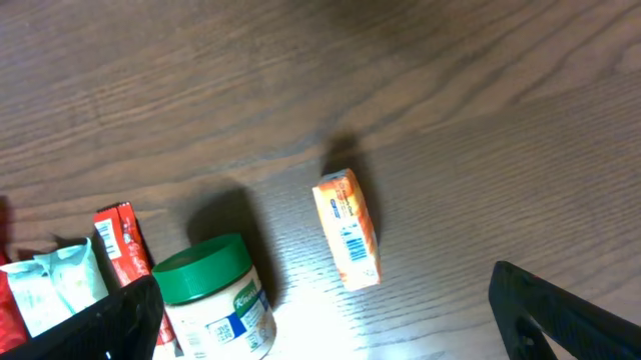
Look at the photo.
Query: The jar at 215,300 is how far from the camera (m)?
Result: 0.21 metres
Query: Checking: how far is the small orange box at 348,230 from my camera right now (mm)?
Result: 208 millimetres
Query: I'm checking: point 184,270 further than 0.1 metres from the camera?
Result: Yes
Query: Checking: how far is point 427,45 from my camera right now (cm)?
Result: 24 centimetres
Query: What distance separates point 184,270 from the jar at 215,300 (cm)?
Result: 3 centimetres
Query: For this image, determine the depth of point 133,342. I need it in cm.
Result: 8 centimetres
